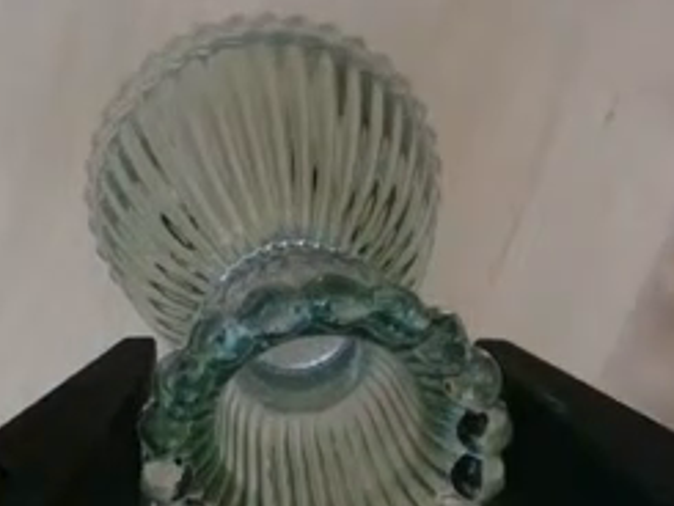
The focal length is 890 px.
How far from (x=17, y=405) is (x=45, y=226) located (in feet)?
0.180

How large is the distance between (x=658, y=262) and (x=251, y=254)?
0.658 ft

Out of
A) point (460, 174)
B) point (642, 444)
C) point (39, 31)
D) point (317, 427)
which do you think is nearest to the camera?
point (642, 444)

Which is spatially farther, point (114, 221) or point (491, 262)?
point (491, 262)

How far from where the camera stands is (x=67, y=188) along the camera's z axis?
0.789 feet

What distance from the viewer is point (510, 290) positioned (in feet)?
0.923

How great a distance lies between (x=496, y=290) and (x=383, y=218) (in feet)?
0.468

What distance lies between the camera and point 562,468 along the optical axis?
0.274ft

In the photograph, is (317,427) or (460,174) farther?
(460,174)

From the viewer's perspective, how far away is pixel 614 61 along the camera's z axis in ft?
0.884

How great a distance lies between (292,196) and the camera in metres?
0.135

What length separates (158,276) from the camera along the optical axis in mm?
136

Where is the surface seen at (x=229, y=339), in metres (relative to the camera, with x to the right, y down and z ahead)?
(-0.010, 0.008, 0.085)

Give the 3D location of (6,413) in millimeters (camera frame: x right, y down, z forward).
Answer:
(-97, 47, 254)

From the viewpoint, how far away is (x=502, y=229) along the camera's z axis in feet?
0.903

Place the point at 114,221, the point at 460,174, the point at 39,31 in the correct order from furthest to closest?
the point at 460,174 → the point at 39,31 → the point at 114,221

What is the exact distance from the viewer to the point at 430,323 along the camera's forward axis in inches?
3.50

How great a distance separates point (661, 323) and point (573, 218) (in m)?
0.048

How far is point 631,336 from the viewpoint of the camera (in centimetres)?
29.6

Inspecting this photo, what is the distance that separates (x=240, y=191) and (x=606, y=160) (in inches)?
6.78

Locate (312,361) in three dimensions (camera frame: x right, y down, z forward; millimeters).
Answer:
(-3, 13, 106)

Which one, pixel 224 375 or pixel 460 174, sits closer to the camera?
pixel 224 375

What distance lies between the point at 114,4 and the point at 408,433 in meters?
0.172
